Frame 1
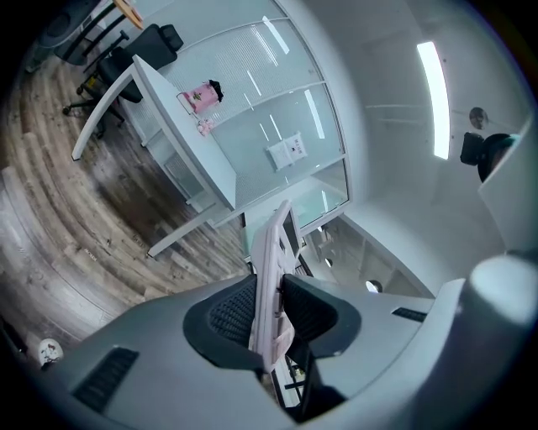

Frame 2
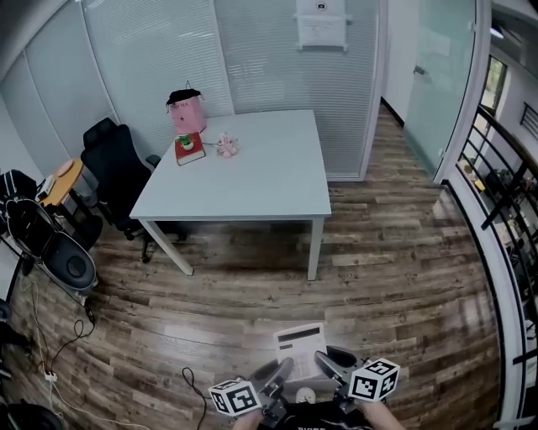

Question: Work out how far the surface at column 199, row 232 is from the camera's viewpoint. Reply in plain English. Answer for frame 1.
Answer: That's 1.50m.

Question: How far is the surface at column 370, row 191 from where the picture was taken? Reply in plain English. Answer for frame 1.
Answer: The surface at column 370, row 191 sits about 2.37m away.

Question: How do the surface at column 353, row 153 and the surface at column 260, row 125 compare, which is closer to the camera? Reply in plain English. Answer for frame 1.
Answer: The surface at column 260, row 125, it seems.

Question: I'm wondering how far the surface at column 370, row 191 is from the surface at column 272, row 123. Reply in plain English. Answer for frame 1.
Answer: Somewhere around 2.53m.

